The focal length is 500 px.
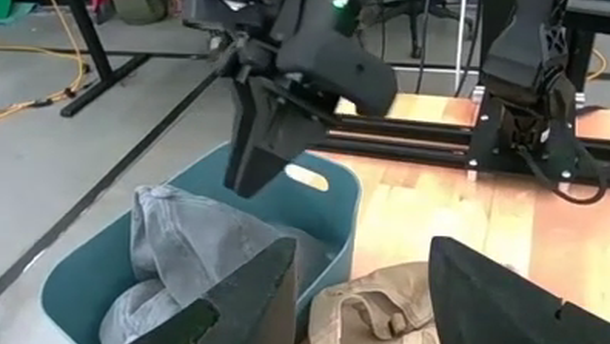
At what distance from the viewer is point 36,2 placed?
466.0 centimetres

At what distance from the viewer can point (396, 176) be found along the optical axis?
65.8 centimetres

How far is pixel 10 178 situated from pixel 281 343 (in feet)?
9.223

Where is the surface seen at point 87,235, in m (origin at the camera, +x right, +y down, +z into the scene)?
(-0.895, 0.260, 2.048)

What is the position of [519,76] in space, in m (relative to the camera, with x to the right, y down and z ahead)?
(0.231, -0.103, 0.533)

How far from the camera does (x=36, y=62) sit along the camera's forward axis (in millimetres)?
3687

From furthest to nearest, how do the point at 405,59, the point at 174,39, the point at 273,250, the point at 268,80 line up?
the point at 174,39
the point at 405,59
the point at 268,80
the point at 273,250

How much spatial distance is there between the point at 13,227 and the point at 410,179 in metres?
2.085

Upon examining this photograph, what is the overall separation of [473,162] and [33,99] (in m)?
3.263

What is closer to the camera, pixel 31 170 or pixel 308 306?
pixel 308 306

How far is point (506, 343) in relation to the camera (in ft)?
0.220

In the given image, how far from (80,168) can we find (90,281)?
2248 millimetres

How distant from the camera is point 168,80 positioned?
3.150 m

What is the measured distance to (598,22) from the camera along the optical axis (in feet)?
2.781

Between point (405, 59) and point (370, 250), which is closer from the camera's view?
point (370, 250)

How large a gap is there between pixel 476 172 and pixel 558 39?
0.181 meters

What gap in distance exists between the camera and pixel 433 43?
2.883 metres

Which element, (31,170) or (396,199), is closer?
(396,199)

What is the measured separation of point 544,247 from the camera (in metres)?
0.528

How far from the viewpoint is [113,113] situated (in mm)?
2905

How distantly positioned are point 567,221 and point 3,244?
2195 mm

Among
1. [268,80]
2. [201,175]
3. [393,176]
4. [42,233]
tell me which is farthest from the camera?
[42,233]

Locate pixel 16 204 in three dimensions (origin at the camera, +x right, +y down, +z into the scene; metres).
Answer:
(-1.338, 0.150, 2.307)
